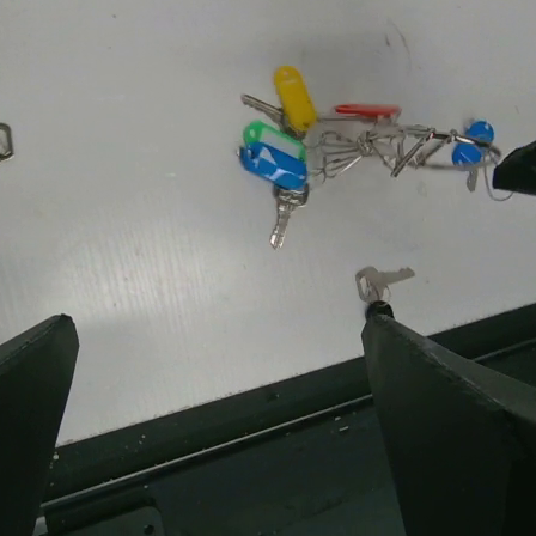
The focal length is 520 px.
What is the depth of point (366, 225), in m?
0.391
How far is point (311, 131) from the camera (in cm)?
37.9
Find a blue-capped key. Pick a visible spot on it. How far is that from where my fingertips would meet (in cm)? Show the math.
Where the fingertips would meet: at (222, 326), depth ≈ 14.9 cm
Blue-capped key: at (268, 162), depth ≈ 35.0 cm
Forward = object depth − fingertip depth = 35.0 − 14.9 = 20.1 cm
Right of the fingertips ≈ 2.9 cm
Down from the fingertips ≈ -8.6 cm
Distance = √(forward² + right² + down²) = √(20.1² + 2.9² + (-8.6)²) = 22.1 cm
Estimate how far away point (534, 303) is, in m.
0.450
